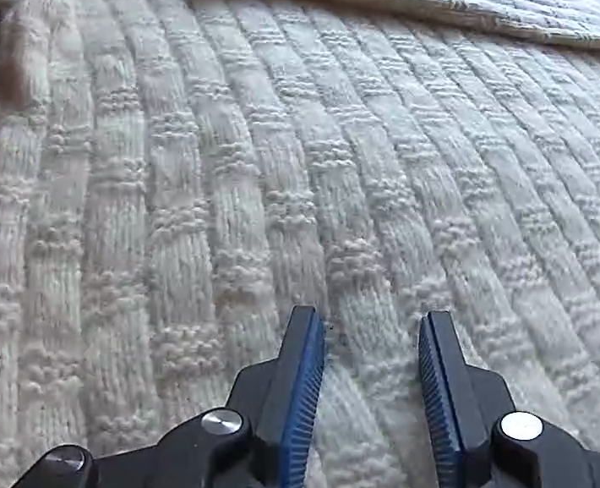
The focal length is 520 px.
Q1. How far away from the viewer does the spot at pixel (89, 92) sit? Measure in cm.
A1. 15.7 centimeters.

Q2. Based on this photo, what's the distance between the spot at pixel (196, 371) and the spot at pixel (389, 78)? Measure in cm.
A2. 13.8 centimeters.

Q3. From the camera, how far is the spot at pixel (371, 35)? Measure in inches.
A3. 8.5 inches.

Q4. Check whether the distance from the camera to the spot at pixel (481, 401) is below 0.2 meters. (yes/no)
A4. Yes.

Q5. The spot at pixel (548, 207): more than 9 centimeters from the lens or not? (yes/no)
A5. Yes.

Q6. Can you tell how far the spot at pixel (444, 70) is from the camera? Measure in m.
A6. 0.210 meters.

